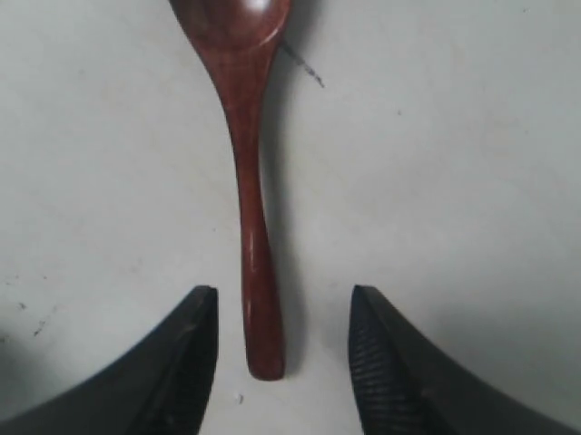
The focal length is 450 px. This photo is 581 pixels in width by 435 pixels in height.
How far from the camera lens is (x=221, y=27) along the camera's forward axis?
4.97 inches

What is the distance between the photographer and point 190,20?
12.6cm

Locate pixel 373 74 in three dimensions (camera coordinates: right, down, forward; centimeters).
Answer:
(2.8, -4.1, 14.8)

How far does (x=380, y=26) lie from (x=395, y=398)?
0.11 m

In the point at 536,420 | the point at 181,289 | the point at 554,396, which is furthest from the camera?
the point at 554,396

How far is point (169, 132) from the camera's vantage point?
0.500 feet

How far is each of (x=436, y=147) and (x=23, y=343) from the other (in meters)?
0.17

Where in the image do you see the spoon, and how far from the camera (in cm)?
(254, 271), 15.8 cm

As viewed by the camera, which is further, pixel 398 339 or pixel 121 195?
pixel 121 195

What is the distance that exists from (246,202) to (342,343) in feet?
0.25

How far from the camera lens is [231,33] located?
12.7 cm

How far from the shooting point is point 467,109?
0.15 metres

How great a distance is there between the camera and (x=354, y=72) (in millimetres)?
148

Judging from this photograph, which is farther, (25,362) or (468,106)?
(25,362)

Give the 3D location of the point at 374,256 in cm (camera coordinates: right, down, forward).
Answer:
(3.2, 2.2, 17.0)

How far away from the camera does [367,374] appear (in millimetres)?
101

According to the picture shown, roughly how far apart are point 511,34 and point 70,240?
0.548 feet

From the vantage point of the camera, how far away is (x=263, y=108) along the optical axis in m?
0.15
